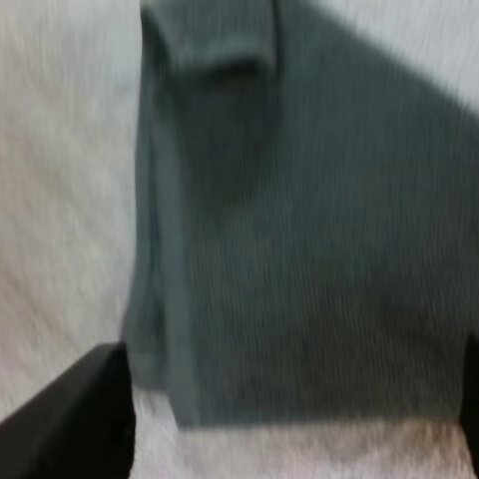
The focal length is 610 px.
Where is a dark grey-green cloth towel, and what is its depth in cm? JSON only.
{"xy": [348, 224], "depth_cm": 27.1}
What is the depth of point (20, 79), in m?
0.332
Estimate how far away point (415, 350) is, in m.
0.255
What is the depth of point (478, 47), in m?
0.274
